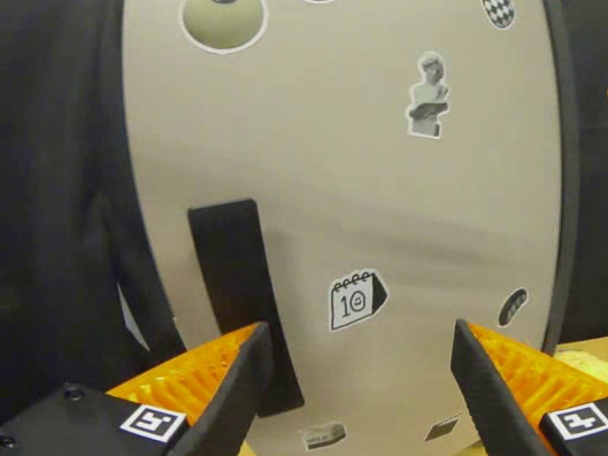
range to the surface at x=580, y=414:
2.5 inches.
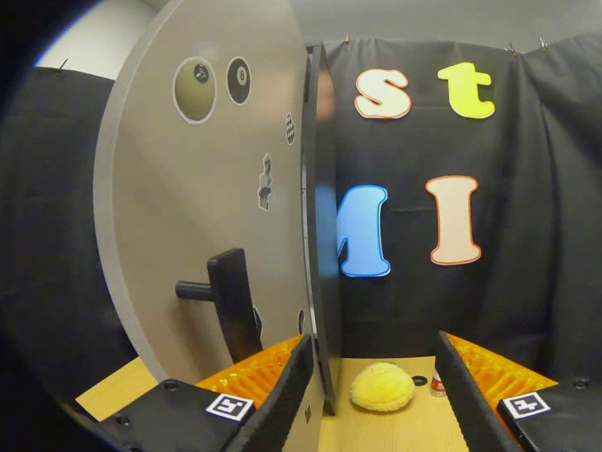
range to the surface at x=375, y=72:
30.6 inches.
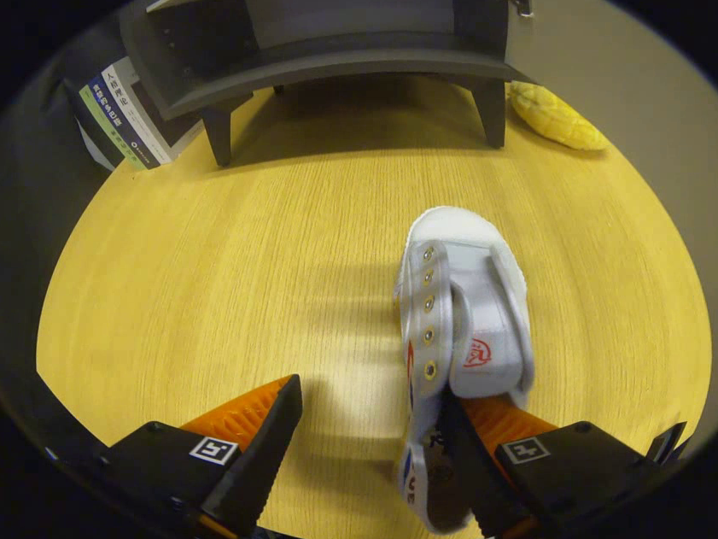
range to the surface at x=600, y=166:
9.1 inches.
